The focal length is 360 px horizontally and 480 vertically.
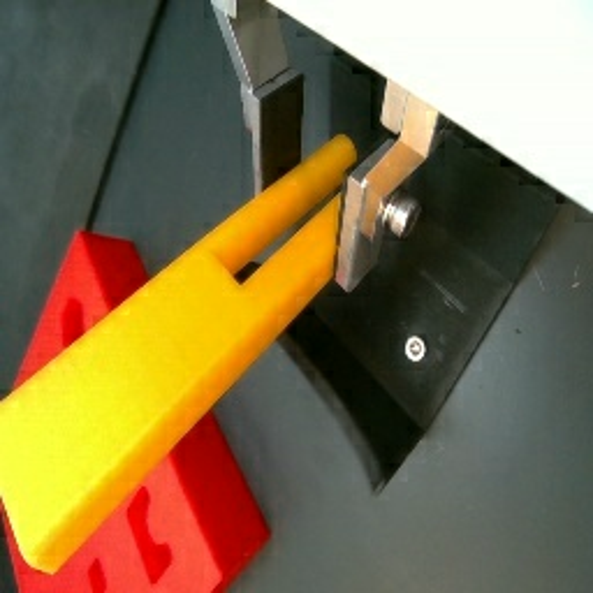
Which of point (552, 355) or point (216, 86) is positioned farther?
point (216, 86)

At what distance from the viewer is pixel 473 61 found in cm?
6.4

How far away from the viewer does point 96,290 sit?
27.5cm

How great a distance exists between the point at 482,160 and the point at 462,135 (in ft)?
0.041

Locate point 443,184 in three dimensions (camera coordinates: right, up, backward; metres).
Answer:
(0.074, 0.042, -0.174)

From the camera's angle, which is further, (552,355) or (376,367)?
(376,367)

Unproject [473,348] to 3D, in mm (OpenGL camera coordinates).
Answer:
(91, -18, -178)

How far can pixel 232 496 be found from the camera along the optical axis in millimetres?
242

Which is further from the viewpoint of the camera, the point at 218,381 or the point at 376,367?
the point at 376,367

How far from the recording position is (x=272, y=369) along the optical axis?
0.815 feet

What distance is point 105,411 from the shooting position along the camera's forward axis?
0.100 meters

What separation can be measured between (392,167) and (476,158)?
0.062 m

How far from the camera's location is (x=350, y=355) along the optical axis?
208 mm

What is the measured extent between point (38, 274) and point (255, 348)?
34.9cm

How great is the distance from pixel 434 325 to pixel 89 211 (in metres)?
0.332

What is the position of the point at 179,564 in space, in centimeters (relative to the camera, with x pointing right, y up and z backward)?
(-6.7, -12.1, -21.9)

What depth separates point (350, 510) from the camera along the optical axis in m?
0.216

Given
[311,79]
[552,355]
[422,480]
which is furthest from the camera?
[311,79]

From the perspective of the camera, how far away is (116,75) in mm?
325

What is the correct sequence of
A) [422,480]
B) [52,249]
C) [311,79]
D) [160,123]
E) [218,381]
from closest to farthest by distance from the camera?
[218,381] < [422,480] < [311,79] < [160,123] < [52,249]

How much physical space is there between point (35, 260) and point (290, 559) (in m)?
0.329

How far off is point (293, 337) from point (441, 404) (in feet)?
0.265

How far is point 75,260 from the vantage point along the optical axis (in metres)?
0.293
